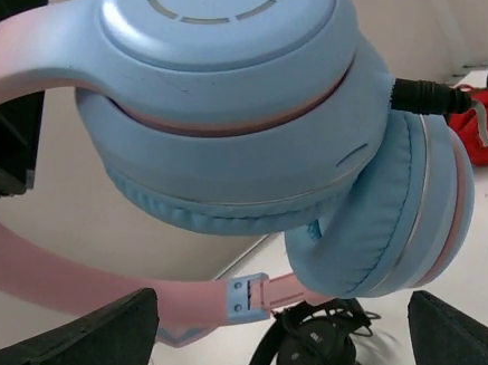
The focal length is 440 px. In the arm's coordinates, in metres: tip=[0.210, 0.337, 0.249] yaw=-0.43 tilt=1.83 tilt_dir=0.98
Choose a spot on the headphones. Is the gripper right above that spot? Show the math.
Headphones: pixel (312, 345)
Where the gripper would land: below the image
Offset right in the image ≈ -0.073 m
Offset up in the image ≈ 0.147 m
Image right, in the arm's axes = (cos(yaw), sin(yaw)) = (cos(-0.43), sin(-0.43)) = (0.909, -0.417)
Image up, in the arm's axes = (-sin(yaw), cos(yaw)) = (0.417, 0.909)
Move = offset right · image right + offset up · image up = -0.073 · (0.909, -0.417) + 0.147 · (0.417, 0.909) = (-0.005, 0.164) m
New position = tip + move = (0.210, 0.337) + (-0.005, 0.164) = (0.205, 0.501) m
Distance to move = √((-0.005)² + 0.164²) = 0.164 m
Lined up (within 0.02 m)? 0.164 ≥ 0.02, so no
